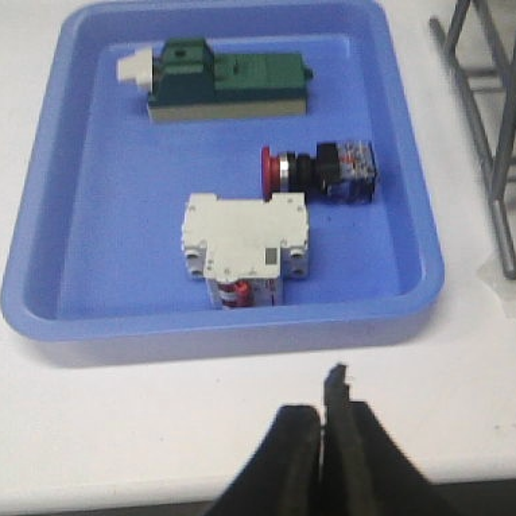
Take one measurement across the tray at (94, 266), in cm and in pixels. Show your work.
Real span ≈ 25.7 cm
Opposite edges: (28, 180), (421, 174)
Span in the image = √((421 − 28)² + (180 − 174)²) = 393 px
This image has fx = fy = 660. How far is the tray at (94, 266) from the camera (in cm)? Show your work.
Distance from the camera = focal length × real span / span in the image = 660 × 25.7 / 393 = 43.2 cm
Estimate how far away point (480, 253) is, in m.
0.44
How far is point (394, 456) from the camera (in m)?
0.09
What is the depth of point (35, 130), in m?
0.46
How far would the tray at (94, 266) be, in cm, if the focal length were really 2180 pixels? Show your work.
Distance from the camera = focal length × real span / span in the image = 2180 × 25.7 / 393 = 142.6 cm
